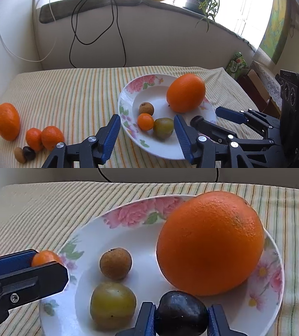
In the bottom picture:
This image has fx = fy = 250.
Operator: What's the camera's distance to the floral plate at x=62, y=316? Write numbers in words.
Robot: Sixteen centimetres
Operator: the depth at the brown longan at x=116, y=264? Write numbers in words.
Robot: Nineteen centimetres
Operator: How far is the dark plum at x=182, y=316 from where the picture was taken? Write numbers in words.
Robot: Eleven centimetres
